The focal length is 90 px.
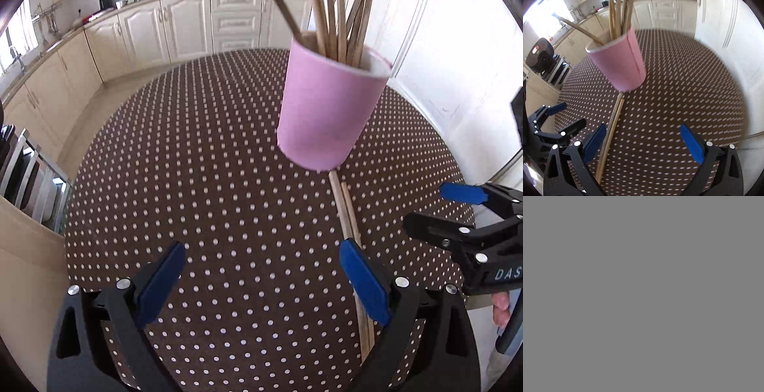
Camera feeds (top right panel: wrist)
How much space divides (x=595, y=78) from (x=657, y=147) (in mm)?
209

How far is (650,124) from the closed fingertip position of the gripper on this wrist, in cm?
1.8

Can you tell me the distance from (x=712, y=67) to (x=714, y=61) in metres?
0.027

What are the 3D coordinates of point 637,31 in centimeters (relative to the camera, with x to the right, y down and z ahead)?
(-2.4, -25.2, 28.7)

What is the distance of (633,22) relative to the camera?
133.1 centimetres

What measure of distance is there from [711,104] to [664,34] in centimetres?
25.5

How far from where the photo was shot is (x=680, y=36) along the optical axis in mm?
231

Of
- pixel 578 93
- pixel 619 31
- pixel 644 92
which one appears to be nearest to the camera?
pixel 619 31

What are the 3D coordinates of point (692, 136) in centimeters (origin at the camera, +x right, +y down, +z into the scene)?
(5.1, 4.0, 8.1)

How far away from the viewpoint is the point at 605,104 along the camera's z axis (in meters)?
0.173

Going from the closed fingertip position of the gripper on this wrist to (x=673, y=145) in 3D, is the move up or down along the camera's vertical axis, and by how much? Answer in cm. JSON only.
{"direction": "down", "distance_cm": 3.4}

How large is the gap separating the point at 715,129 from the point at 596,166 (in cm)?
22.0

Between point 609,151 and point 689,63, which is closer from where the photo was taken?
point 609,151

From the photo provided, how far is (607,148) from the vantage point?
0.437 ft

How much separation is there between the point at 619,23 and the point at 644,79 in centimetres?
11.7

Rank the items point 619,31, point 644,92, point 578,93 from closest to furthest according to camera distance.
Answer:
point 619,31 < point 644,92 < point 578,93

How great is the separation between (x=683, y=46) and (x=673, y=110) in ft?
0.592

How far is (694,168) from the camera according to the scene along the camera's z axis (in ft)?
0.316

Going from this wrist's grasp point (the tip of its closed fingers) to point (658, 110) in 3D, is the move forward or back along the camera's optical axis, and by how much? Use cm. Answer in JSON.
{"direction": "forward", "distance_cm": 2.1}

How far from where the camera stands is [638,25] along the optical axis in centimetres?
138.4

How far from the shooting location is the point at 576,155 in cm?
4.8

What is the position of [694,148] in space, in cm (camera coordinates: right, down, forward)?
(5.1, 4.9, 7.2)

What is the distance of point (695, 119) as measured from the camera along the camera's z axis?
5.15 inches

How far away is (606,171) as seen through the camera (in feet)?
0.380

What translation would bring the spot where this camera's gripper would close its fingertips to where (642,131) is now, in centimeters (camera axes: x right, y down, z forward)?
(-0.3, 1.5, 1.2)

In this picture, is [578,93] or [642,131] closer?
[642,131]
